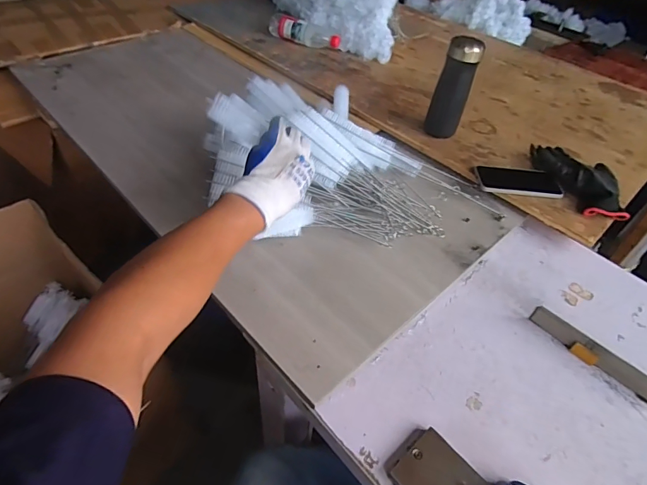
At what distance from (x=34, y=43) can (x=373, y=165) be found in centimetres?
105.4

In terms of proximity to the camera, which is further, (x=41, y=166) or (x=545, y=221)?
(x=41, y=166)

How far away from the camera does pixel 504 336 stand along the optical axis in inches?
24.65

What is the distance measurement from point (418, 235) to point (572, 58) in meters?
1.24

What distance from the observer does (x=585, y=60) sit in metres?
1.47

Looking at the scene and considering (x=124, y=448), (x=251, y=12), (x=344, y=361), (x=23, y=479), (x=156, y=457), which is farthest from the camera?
(x=251, y=12)

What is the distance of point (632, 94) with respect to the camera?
3.894 ft

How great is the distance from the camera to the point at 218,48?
1.20 meters

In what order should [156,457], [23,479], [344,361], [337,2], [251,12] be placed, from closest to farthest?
[23,479] < [344,361] < [156,457] < [337,2] < [251,12]

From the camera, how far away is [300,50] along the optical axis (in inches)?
47.53

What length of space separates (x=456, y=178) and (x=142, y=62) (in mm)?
873

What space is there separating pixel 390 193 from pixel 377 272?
6.07 inches

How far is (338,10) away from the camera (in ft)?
3.95

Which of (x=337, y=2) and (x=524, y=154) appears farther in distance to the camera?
(x=337, y=2)

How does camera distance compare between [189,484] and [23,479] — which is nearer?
[23,479]

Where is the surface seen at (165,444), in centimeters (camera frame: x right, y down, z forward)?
(-42.3, 54.1, 108.5)

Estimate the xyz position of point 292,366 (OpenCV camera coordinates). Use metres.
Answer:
(-0.042, 0.167, 0.548)

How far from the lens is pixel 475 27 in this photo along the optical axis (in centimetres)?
149.4

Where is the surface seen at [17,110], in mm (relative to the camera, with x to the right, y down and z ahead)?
(-796, -343, 1057)

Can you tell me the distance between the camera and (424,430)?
508 mm

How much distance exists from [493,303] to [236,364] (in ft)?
2.65

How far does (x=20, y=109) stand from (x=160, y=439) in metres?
0.94

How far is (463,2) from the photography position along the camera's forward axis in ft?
4.89
